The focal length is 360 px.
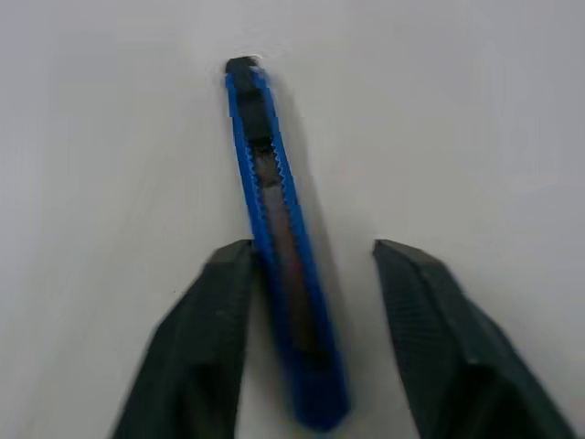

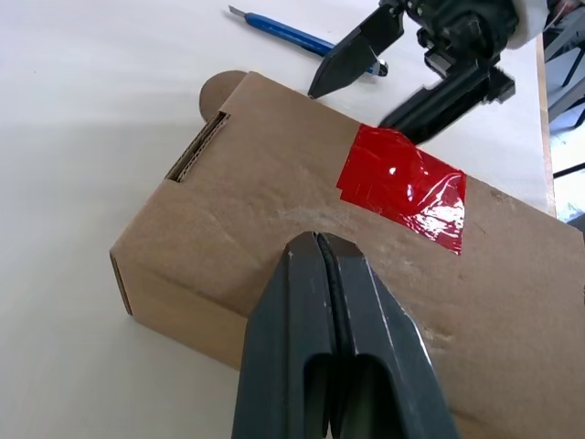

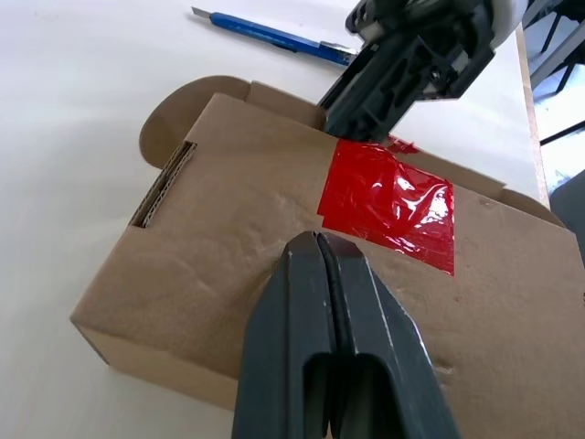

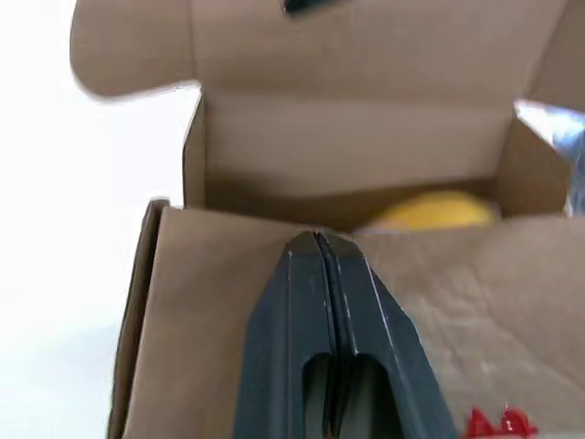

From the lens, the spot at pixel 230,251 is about 9.6 centimeters away.
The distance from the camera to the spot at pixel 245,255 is 9.6 centimeters.
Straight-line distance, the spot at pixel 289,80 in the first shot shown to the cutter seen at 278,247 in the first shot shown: 6.8 centimeters.
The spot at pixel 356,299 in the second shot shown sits 6.6 centimeters from the camera.
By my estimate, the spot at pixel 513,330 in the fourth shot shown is 10.1 centimeters from the camera.
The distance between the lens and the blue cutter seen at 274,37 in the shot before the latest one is 26.5 centimeters.
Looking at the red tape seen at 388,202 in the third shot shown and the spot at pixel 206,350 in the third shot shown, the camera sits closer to the spot at pixel 206,350 in the third shot shown.
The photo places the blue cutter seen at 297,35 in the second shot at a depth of 27.5 centimeters.
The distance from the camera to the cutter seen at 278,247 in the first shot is 10.3 centimeters.
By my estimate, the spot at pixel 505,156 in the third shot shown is 25.2 centimeters from the camera.
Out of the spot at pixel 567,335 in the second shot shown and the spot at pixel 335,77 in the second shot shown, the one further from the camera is the spot at pixel 335,77 in the second shot shown.
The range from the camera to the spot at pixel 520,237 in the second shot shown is 12.8 centimeters.
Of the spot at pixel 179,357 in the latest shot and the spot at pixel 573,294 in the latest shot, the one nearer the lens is the spot at pixel 179,357 in the latest shot.
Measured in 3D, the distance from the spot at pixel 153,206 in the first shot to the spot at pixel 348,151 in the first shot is 6.7 centimeters.
